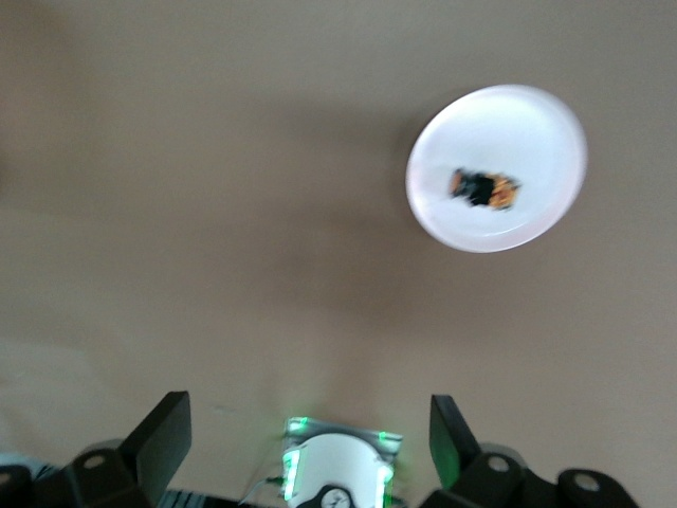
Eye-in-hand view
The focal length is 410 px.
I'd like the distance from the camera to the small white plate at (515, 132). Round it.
Depth: 17 in.

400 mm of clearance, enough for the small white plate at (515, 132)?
Yes

